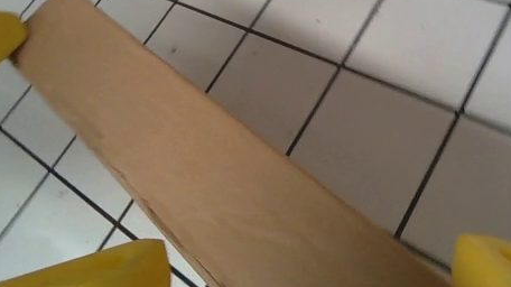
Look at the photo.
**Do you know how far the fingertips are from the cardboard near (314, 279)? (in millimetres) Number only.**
55

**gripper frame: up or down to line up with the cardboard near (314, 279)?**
down

